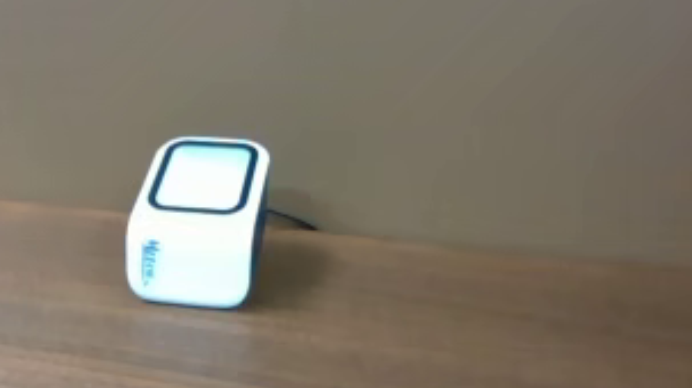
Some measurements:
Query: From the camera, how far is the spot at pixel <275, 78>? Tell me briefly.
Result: About 24in from the camera.
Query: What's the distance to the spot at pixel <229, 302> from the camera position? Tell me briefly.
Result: The depth is 20in.
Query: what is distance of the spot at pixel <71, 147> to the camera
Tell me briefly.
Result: Close to 26in.
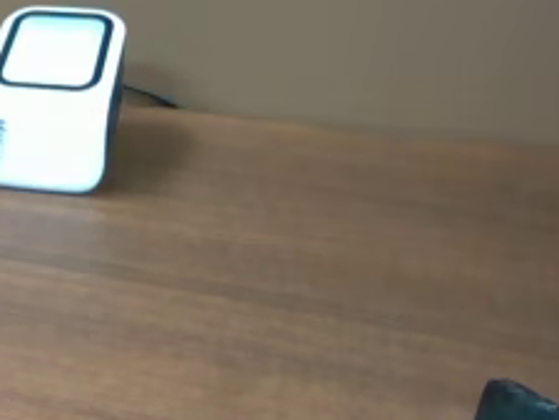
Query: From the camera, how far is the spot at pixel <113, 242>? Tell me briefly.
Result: About 18in from the camera.
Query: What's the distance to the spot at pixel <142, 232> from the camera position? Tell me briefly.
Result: The depth is 19in.
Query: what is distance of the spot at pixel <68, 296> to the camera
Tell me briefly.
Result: Close to 17in.
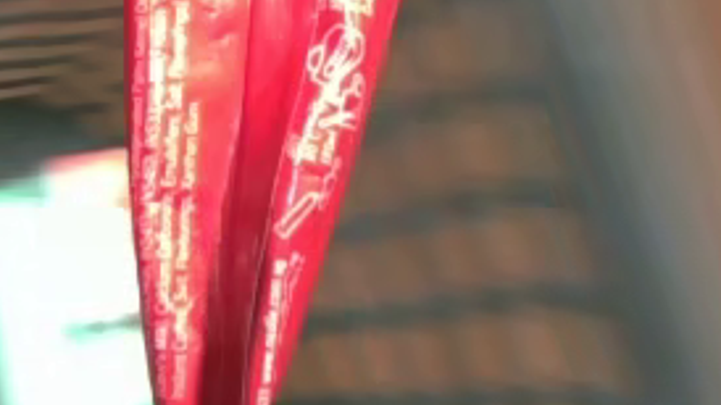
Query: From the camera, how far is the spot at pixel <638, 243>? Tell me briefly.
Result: About 11in from the camera.
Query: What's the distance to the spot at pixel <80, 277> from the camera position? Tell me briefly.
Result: The depth is 15in.
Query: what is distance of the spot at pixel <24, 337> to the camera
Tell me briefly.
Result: Close to 14in.
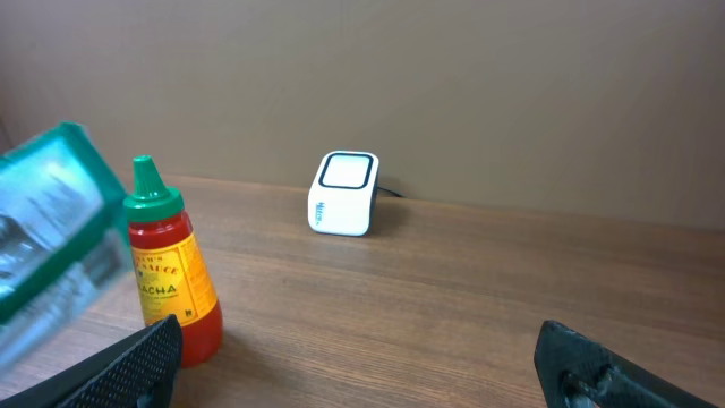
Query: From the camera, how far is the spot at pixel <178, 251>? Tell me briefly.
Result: About 11in from the camera.
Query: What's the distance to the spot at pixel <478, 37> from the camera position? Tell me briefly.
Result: The depth is 20in.
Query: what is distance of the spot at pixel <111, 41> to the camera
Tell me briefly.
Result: Close to 27in.
